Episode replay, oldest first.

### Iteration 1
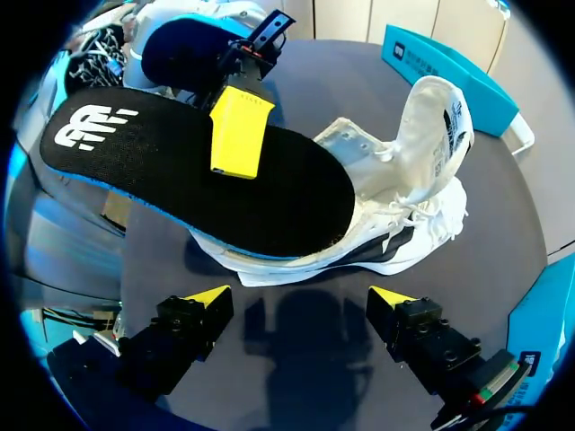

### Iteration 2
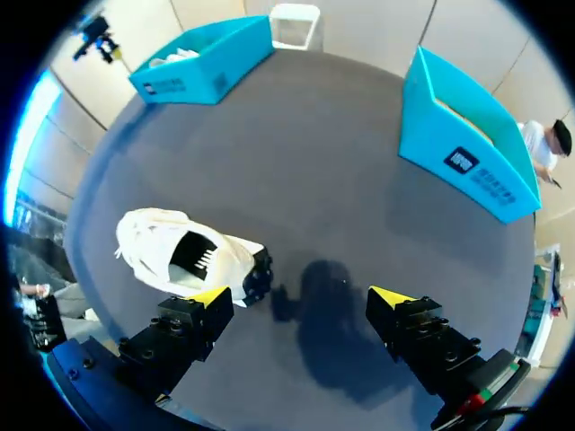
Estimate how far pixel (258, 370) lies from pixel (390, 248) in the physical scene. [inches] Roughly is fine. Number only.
11
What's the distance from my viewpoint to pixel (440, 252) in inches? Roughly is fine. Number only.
10
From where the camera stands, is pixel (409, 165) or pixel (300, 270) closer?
pixel (300, 270)
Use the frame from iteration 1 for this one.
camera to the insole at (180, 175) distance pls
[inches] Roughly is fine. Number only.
3
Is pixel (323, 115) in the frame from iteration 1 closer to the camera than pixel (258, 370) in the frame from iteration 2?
no
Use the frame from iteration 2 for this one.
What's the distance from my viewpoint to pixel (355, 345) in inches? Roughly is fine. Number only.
9
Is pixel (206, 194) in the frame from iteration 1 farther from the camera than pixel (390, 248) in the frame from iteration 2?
no
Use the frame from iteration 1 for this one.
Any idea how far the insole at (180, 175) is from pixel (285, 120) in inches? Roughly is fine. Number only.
10
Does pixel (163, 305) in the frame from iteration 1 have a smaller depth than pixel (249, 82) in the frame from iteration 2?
yes
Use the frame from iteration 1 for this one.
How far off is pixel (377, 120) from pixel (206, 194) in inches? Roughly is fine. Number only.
12
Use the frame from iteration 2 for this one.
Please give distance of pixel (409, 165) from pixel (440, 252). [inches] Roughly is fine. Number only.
7
